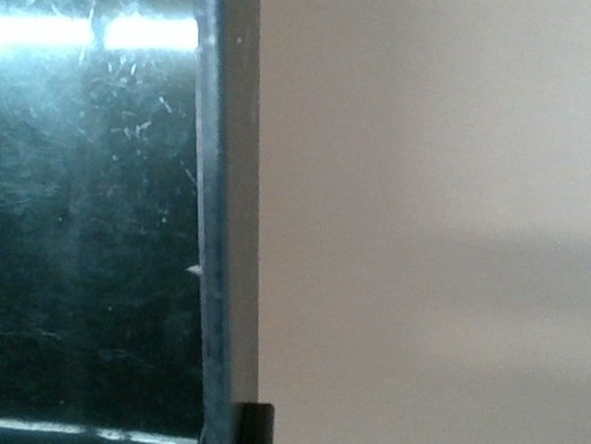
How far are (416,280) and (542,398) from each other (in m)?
0.078

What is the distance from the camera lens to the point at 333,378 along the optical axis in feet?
0.908

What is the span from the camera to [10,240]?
0.639ft

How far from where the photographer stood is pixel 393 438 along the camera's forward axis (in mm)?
279

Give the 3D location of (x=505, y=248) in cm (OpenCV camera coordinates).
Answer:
(9.1, 1.1, 26.2)

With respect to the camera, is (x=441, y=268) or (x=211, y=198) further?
(x=441, y=268)

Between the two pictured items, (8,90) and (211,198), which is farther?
(8,90)

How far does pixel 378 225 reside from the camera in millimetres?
265

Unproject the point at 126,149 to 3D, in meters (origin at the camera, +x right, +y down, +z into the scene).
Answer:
(-0.054, -0.023, 0.188)

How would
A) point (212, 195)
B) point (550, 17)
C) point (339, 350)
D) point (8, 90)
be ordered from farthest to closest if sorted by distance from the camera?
point (339, 350) → point (550, 17) → point (8, 90) → point (212, 195)

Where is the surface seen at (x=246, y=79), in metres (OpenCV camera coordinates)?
(-0.011, -0.032, 0.133)

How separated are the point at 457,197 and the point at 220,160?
7.12 inches

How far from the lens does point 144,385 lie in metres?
0.199

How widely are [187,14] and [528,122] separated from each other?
0.151 meters

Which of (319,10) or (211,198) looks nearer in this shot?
(211,198)

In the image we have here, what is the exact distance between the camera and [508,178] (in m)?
0.257

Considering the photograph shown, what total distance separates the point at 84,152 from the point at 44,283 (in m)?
0.046

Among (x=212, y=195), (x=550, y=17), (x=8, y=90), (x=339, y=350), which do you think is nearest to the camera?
(x=212, y=195)

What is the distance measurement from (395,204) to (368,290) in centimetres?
4.0

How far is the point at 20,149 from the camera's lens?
0.624ft

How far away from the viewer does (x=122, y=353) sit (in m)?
0.198

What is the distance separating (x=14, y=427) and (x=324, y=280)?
0.447ft

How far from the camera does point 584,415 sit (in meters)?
0.270
